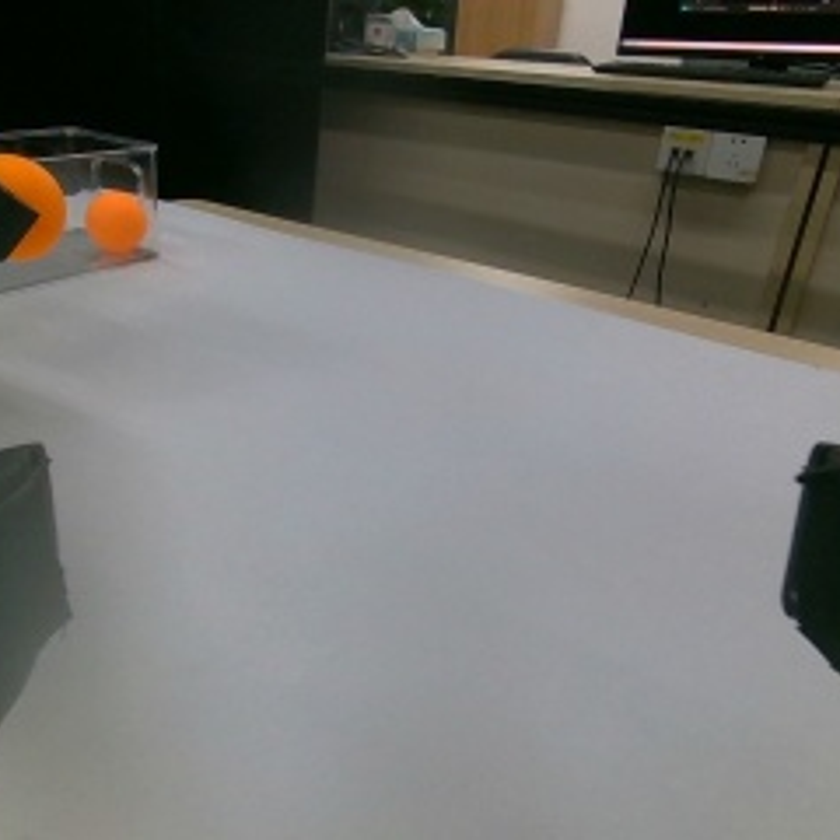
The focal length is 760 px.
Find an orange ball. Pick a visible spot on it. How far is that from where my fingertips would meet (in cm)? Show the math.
Where the fingertips would meet: pixel (412, 463), depth ≈ 11.2 cm
Orange ball: pixel (113, 215), depth ≈ 47.4 cm
Forward = object depth − fingertip depth = 47.4 − 11.2 = 36.2 cm
Right of the fingertips ≈ -15.7 cm
Down from the fingertips ≈ -13.4 cm
Straight-line distance = √(forward² + right² + down²) = √(36.2² + (-15.7)² + (-13.4)²) = 41.7 cm
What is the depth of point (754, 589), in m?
0.230
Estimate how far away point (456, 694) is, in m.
0.192
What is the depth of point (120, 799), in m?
0.164
